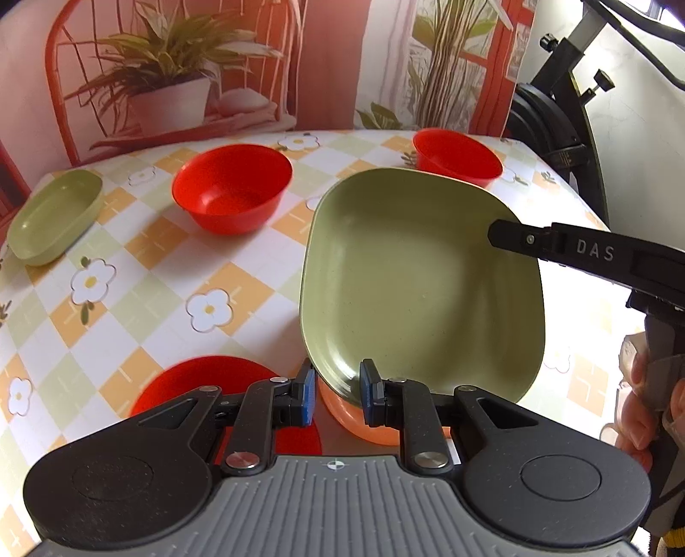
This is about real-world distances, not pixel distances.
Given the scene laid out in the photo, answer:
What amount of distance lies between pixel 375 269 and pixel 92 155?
55.9 cm

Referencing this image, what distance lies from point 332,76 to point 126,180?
0.385 metres

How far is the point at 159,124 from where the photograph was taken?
0.432 m

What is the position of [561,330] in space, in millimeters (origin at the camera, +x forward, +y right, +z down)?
(274, 237, 44)

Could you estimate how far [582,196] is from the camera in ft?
1.976

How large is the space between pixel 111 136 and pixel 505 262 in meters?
0.602

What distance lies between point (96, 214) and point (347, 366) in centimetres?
33.7

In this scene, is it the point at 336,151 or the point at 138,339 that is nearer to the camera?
the point at 138,339

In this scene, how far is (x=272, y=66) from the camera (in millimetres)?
433

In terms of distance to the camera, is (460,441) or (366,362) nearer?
(460,441)

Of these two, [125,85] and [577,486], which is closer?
[577,486]

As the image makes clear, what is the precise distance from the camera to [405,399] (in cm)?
8.9

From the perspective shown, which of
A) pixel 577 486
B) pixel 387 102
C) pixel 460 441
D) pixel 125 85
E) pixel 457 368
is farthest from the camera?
pixel 387 102

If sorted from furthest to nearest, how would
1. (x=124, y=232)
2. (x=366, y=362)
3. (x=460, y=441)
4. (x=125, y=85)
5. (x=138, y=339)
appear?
(x=125, y=85)
(x=124, y=232)
(x=138, y=339)
(x=366, y=362)
(x=460, y=441)

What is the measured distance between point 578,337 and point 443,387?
0.745ft

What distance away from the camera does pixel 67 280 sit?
0.825ft

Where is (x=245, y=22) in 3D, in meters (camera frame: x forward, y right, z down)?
(0.345, -0.138, -0.403)

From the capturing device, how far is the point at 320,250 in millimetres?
179

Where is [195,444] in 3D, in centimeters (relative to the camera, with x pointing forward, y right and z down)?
(6.5, -3.4, 3.7)

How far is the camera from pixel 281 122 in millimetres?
530

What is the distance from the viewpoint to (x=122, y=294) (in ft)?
0.828

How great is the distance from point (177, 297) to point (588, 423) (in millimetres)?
405

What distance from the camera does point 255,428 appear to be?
0.071 metres
